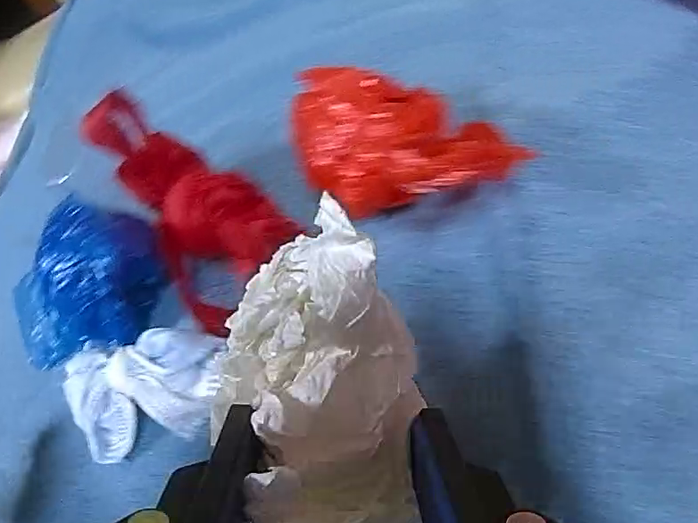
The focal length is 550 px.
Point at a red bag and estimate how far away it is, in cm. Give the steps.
Location: (367, 167)
Endpoints: (385, 209), (426, 90)
Size in the image = √((426 − 385)² + (209 − 90)²) = 126 px
Actual size ≈ 4.8 cm
Distance from the camera = focal length × actual size / size in the image = 550 × 4.8 / 126 = 21.0 cm
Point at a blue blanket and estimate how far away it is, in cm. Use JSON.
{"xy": [694, 328], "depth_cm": 14.7}
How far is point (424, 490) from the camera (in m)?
0.101
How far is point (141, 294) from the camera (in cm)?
25.6
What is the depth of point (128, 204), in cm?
34.6
